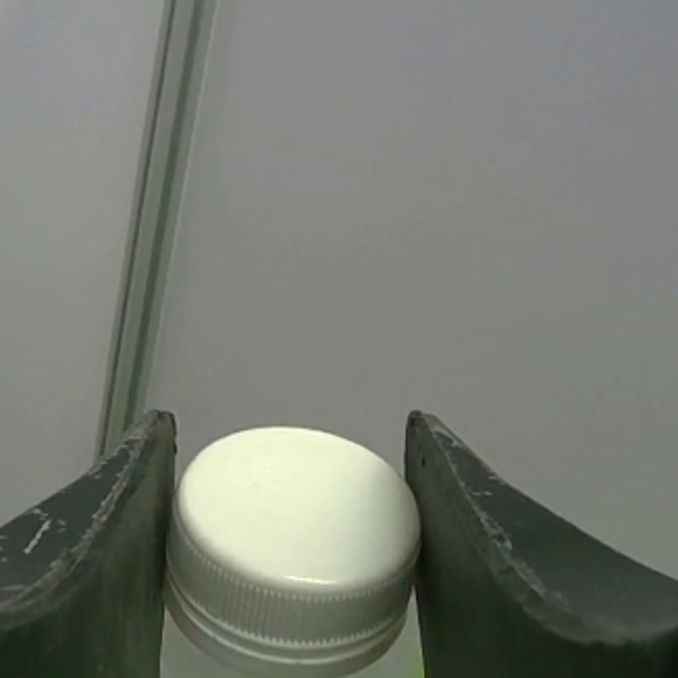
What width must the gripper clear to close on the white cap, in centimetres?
3
